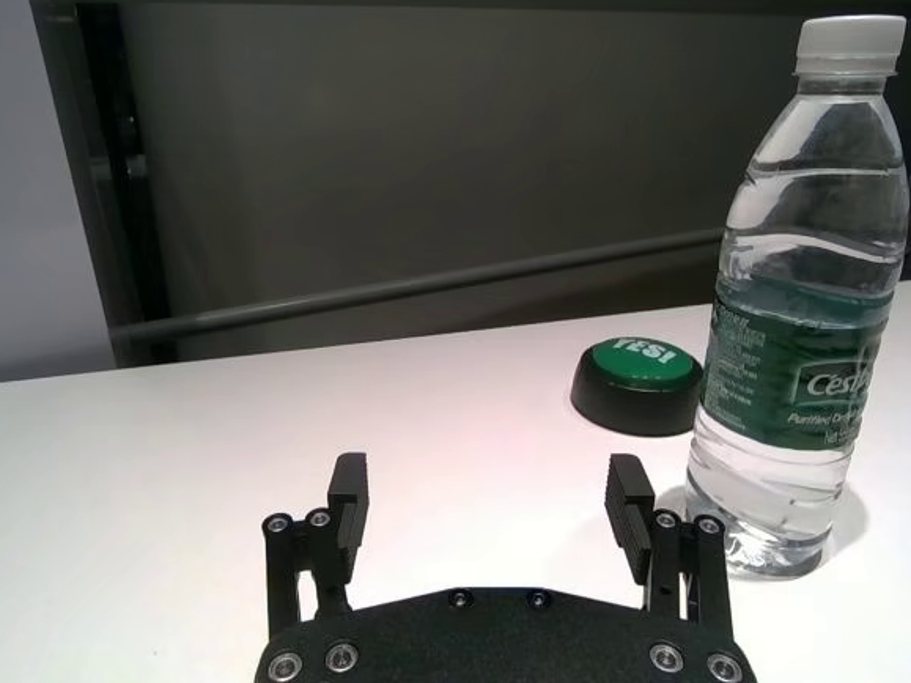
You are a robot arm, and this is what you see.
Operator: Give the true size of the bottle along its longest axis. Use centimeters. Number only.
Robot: 22.6
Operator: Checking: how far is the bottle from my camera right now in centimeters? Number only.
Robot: 22.8
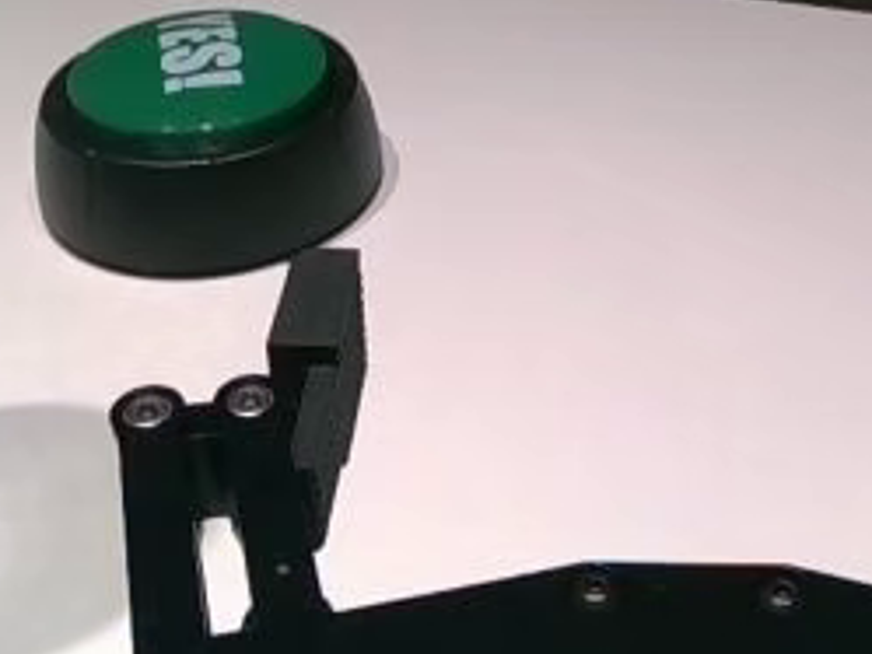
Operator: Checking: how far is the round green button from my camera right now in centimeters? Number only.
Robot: 31.7
